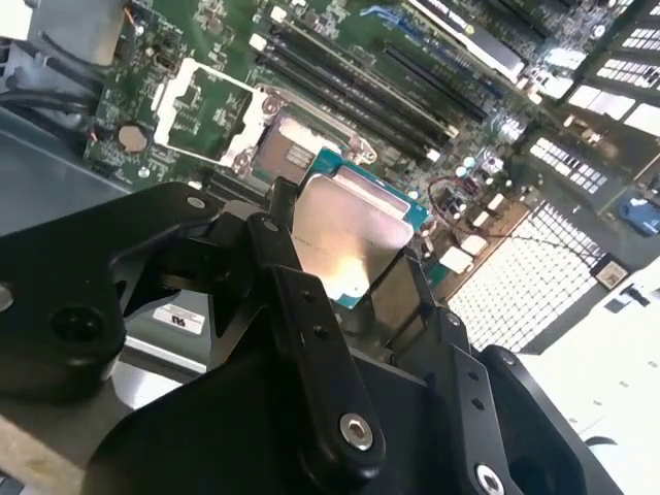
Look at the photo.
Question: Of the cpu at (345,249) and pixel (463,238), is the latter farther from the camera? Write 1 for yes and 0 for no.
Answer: 1

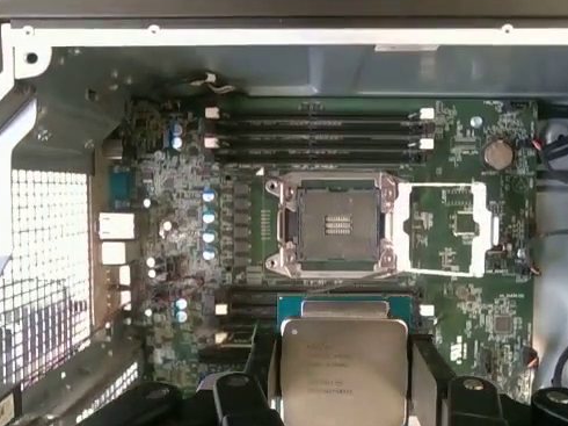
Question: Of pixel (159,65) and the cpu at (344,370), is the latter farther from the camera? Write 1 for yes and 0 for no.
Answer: 0

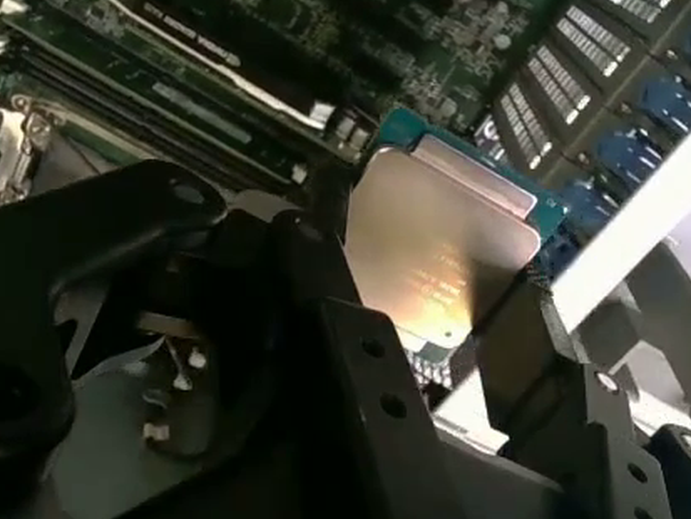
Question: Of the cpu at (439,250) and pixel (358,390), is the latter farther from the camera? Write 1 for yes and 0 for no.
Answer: 0

